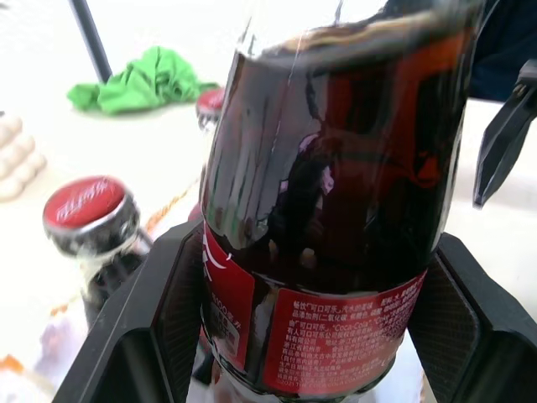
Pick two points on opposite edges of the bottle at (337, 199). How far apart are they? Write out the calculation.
Actual size ≈ 4.7 cm
Edges: (205, 178), (445, 217)
Size in pixels = √((445 − 205)² + (217 − 178)²) = 243 px
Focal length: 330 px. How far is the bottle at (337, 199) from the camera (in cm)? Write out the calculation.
Depth = focal length × actual size / size in pixels = 330 × 4.7 / 243 = 6.4 cm
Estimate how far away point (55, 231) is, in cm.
11.7
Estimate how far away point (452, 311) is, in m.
0.065
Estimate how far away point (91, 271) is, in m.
0.134
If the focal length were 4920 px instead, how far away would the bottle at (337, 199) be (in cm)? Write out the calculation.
Depth = focal length × actual size / size in pixels = 4920 × 4.7 / 243 = 95.2 cm
